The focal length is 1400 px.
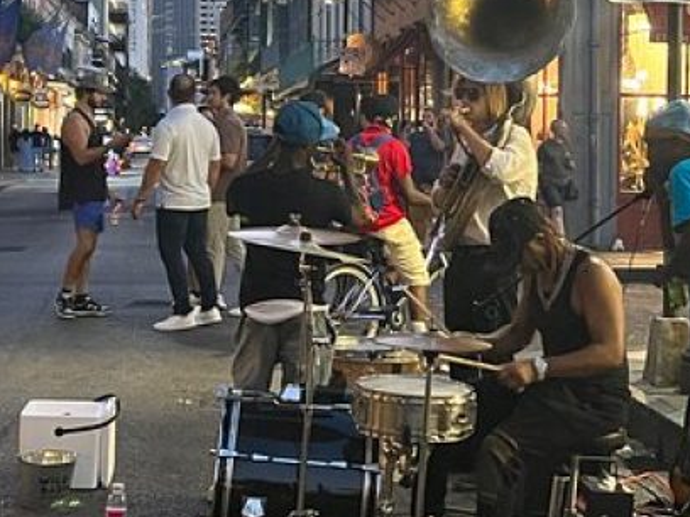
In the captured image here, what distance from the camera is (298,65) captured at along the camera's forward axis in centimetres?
4330

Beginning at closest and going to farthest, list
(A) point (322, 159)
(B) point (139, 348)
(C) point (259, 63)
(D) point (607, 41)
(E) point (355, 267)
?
1. (A) point (322, 159)
2. (E) point (355, 267)
3. (B) point (139, 348)
4. (D) point (607, 41)
5. (C) point (259, 63)

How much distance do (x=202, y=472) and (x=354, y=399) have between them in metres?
2.39

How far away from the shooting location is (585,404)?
5.02m

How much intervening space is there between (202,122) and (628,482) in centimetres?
566

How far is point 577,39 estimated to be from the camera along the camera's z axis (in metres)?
17.9

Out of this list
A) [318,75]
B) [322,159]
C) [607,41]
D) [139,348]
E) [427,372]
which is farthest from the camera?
[318,75]

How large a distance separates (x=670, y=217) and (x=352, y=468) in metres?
1.44

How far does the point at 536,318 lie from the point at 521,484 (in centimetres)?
60

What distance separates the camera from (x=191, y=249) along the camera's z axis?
11.0 m

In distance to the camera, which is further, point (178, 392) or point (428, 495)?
point (178, 392)

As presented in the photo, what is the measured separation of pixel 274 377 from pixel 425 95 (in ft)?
62.1

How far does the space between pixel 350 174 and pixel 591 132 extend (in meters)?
10.7

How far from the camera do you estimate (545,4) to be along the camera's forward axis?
7780 mm

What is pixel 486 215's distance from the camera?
7155mm

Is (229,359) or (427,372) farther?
(229,359)

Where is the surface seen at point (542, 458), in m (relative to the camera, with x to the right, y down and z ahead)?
(0.70, 0.71, 5.02)

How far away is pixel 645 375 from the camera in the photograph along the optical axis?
29.0 ft

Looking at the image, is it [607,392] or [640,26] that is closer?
[607,392]

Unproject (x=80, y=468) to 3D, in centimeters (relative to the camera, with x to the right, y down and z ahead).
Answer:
(-118, 94, 635)

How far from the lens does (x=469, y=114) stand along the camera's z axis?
7042 mm

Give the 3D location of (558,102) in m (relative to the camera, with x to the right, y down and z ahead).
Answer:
(2.81, -2.05, 18.31)

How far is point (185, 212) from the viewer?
10.8m
